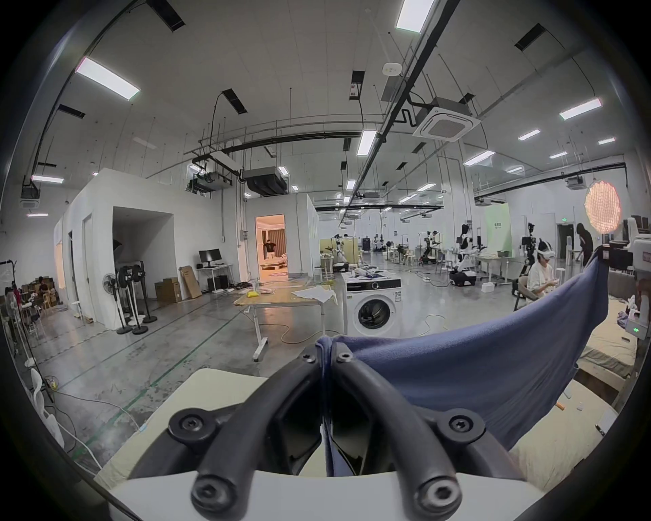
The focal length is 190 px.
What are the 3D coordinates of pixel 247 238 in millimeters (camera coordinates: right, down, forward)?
(-2842, -823, 6540)

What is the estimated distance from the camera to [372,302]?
2019mm

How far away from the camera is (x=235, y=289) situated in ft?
17.717

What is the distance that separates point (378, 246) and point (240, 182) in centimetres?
588.2

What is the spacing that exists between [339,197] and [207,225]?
603.7 cm

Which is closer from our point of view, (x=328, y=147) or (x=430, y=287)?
(x=430, y=287)

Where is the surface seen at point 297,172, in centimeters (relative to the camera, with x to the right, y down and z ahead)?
(-137.3, -430.9, 865.6)

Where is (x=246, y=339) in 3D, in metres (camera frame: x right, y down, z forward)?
(-1.097, 1.077, 2.374)

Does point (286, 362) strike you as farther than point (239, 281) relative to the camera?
No

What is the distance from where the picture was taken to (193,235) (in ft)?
15.438

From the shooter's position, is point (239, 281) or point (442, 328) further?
point (239, 281)

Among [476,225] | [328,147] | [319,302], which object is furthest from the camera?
[328,147]

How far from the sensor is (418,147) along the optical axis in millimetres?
6521

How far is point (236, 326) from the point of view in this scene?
9.125 ft

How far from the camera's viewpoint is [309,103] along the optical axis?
4.213 meters

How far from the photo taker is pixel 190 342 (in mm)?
2097

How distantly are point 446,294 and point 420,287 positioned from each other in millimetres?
907

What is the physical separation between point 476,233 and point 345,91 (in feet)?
20.914

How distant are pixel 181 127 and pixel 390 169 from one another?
873.7 centimetres

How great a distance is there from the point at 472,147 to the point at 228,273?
10.932 metres

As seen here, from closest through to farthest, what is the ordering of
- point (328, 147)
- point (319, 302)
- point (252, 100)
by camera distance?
point (319, 302)
point (252, 100)
point (328, 147)

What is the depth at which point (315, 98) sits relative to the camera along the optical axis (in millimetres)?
4023

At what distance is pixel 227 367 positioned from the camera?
1673 millimetres
